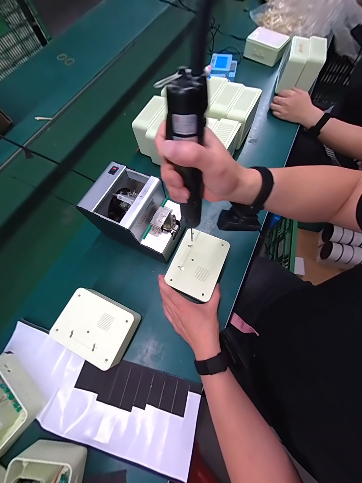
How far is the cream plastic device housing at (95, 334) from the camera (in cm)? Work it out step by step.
Edge pixels: (63, 308), (127, 347)
Real size across the line of sight ~ 15.5 cm
Apparent size = sqrt((127 - 63)**2 + (347 - 308)**2) = 75 px
Focal length ~ 180 px
Depth = focal length * real size / apparent size = 180 * 15.5 / 75 = 37.2 cm
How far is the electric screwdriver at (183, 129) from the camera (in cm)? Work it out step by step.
Edge pixels: (169, 76), (198, 224)
Real size across the line of sight ~ 19.5 cm
Apparent size = sqrt((198 - 169)**2 + (224 - 76)**2) = 151 px
Depth = focal length * real size / apparent size = 180 * 19.5 / 151 = 23.2 cm
